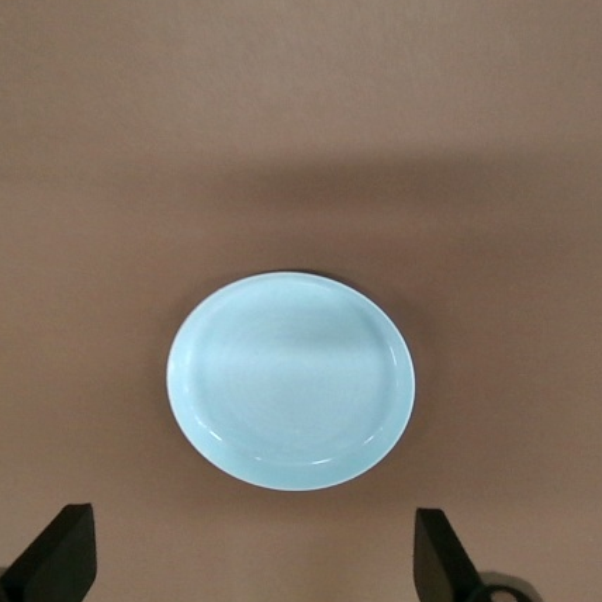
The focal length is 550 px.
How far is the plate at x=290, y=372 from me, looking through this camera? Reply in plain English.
About 419 mm from the camera.

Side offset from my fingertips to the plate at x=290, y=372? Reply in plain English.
From here, 9 mm right.

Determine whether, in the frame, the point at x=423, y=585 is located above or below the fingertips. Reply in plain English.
In the frame, the point at x=423, y=585 is below the fingertips.

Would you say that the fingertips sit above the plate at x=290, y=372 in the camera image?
No.

